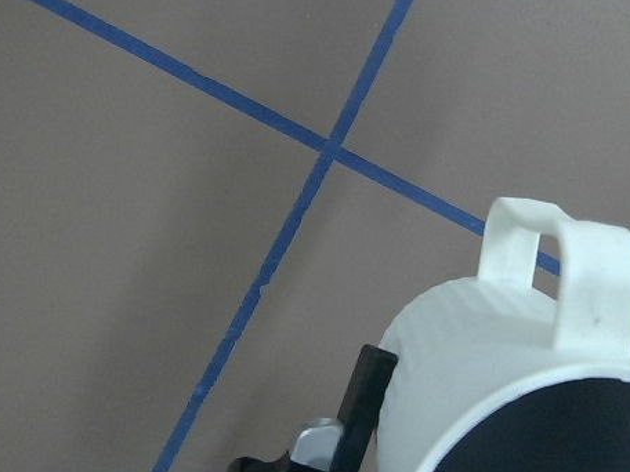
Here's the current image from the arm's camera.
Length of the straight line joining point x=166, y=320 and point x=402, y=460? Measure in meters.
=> Looks like 0.294 m.
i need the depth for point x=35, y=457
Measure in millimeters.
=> About 449 mm from the camera.
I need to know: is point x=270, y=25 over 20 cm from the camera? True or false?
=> true
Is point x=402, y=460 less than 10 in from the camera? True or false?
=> true
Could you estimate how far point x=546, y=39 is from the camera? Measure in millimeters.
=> 403 mm.
